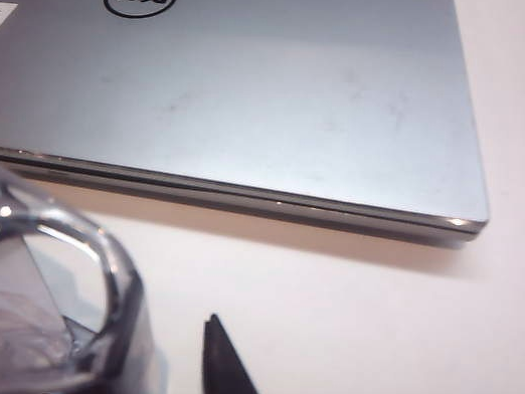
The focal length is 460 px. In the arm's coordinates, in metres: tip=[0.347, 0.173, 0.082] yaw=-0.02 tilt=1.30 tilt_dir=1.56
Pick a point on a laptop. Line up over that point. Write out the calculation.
Laptop: at (255, 63)
Spot straight below the gripper: (181, 391)
Offset right in the picture ≈ 0.026 m
Offset up in the picture ≈ 0.136 m
Picture right, in the arm's axes = (cos(yaw), sin(yaw)) = (cos(-0.02), sin(-0.02)) = (1.000, -0.020)
Picture up, in the arm's axes = (-sin(yaw), cos(yaw)) = (0.020, 1.000)
Move = offset right × picture right + offset up × picture up = 0.026 × (1.000, -0.020) + 0.136 × (0.020, 1.000) = (0.029, 0.135) m
Goal = tip + move = (0.347, 0.173) + (0.029, 0.135) = (0.376, 0.308) m
Length of the move = √(0.029² + 0.135²) = 0.138 m
Lined up before the move (within 0.02 m)? 0.138 ≥ 0.02, so no
